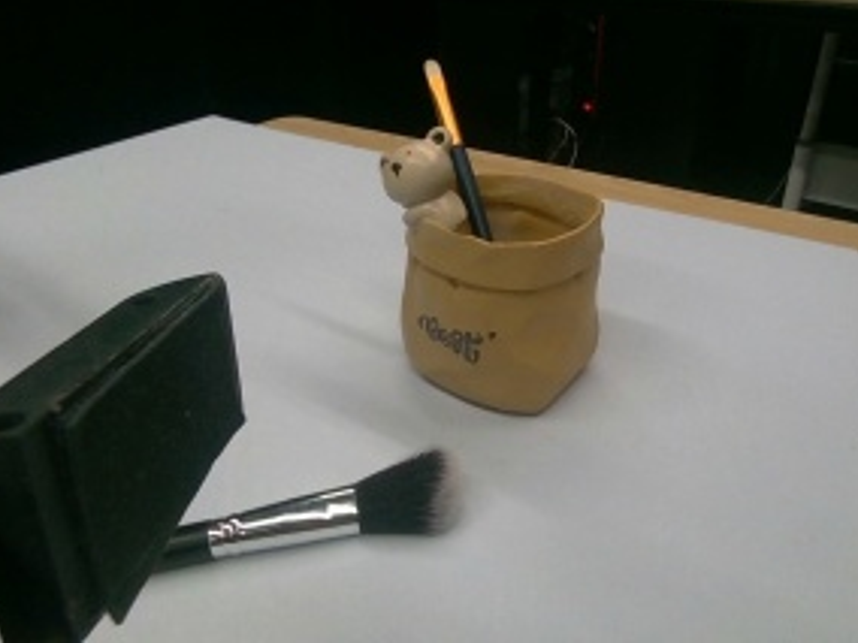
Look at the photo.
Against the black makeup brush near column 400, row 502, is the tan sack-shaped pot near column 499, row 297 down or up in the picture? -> Up
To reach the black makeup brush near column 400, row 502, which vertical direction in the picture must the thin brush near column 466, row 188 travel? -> Down
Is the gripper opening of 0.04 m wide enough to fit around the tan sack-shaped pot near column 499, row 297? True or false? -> False
